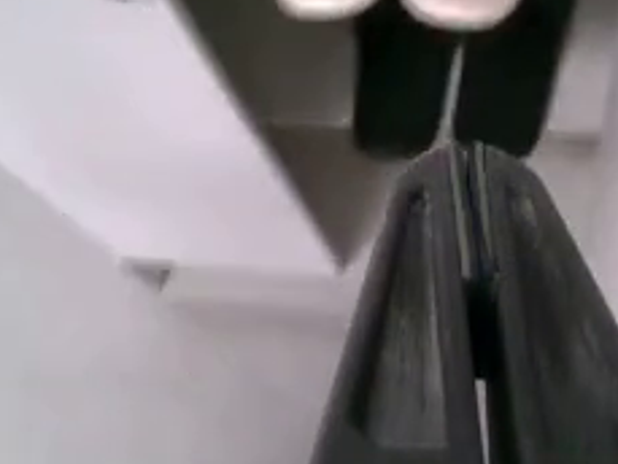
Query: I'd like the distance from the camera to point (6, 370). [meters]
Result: 1.340
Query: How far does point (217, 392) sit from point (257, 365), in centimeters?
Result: 7.1
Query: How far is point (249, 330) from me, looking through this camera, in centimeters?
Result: 123.5
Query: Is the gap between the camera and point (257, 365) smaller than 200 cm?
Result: yes
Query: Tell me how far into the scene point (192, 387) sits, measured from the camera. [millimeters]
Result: 1241
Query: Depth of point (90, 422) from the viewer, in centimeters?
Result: 127.1
